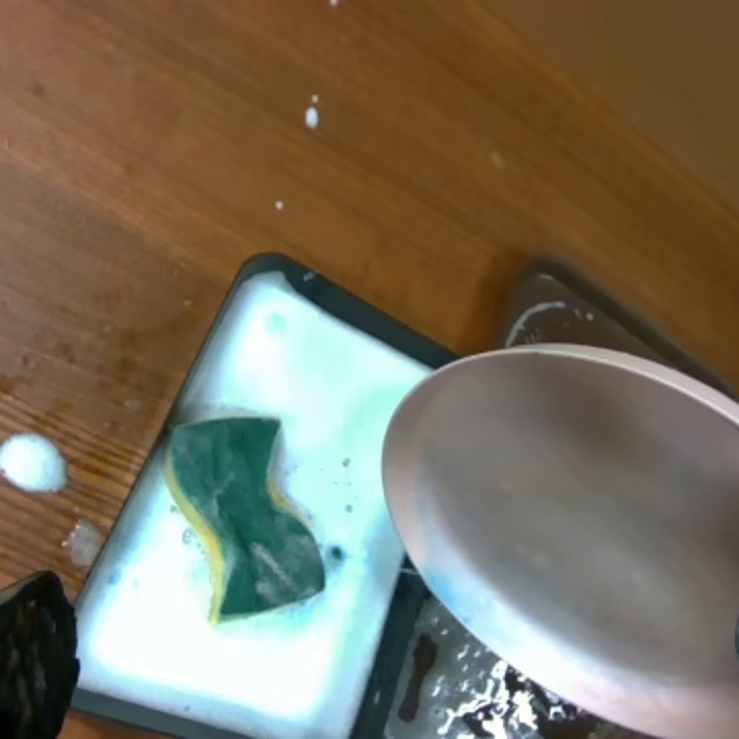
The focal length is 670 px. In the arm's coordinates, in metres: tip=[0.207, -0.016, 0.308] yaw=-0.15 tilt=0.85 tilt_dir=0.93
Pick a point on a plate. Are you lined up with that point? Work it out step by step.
Plate: at (633, 536)
Spot straight below the gripper: (133, 566)
Offset right in the picture ~ 0.146 m
Offset up in the picture ~ 0.014 m
Picture right, in the arm's axes = (cos(yaw), sin(yaw)) = (cos(-0.15), sin(-0.15)) = (0.989, -0.149)
Picture up, in the arm's axes = (-sin(yaw), cos(yaw)) = (0.149, 0.989)
Move = offset right * picture right + offset up * picture up = 0.146 * (0.989, -0.149) + 0.014 * (0.149, 0.989) = (0.146, -0.008) m
New position = tip + move = (0.207, -0.016) + (0.146, -0.008) = (0.353, -0.024) m
Distance to move = sqrt(0.146**2 + (-0.008)**2) = 0.146 m
Lined up (within 0.02 m)? 0.146 >= 0.02, so no
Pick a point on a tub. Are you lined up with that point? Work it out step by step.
Tub: at (140, 596)
Spot straight below the gripper: (133, 566)
Offset right in the picture ~ 0.006 m
Offset up in the picture ~ -0.015 m
Picture right, in the arm's axes = (cos(yaw), sin(yaw)) = (cos(-0.15), sin(-0.15)) = (0.989, -0.149)
Picture up, in the arm's axes = (-sin(yaw), cos(yaw)) = (0.149, 0.989)
Move = offset right * picture right + offset up * picture up = 0.006 * (0.989, -0.149) + (-0.015) * (0.149, 0.989) = (0.004, -0.016) m
New position = tip + move = (0.207, -0.016) + (0.004, -0.016) = (0.211, -0.032) m
Distance to move = sqrt(0.004**2 + (-0.016)**2) = 0.016 m
Lined up (within 0.02 m)? 0.016 < 0.02, so yes
